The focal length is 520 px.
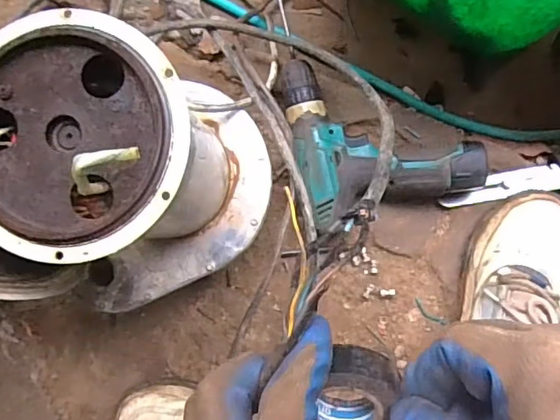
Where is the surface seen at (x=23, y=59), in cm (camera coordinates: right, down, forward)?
(-14.8, -8.7, 30.1)

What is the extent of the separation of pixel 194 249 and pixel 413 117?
11.25 inches

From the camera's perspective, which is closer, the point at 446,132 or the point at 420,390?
the point at 420,390

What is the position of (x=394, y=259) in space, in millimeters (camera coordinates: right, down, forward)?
(130, 56, 593)

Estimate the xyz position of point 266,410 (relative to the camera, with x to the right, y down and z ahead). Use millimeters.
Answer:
(-6, 84, 219)

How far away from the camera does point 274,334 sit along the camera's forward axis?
2.013 ft

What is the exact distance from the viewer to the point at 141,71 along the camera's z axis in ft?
0.961

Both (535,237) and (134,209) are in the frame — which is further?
(535,237)

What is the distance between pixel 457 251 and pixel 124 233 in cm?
40.1

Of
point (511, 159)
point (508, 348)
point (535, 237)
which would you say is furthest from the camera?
point (511, 159)

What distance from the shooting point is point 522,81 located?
627 mm

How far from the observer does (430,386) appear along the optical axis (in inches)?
9.46

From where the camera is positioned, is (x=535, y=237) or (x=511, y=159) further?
(x=511, y=159)

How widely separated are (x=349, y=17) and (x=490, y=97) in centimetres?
20.3

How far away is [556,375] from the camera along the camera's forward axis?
19.2 centimetres

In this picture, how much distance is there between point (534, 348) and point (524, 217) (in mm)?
359

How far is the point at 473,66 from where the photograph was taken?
2.088 feet

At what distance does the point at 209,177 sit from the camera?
1.693ft

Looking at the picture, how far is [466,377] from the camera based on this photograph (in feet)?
0.716

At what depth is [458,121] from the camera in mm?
620

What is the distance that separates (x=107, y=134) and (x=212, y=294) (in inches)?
13.87

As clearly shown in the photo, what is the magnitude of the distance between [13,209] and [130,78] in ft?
0.333

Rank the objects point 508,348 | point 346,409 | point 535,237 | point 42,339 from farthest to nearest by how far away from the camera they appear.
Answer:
point 42,339 → point 535,237 → point 346,409 → point 508,348
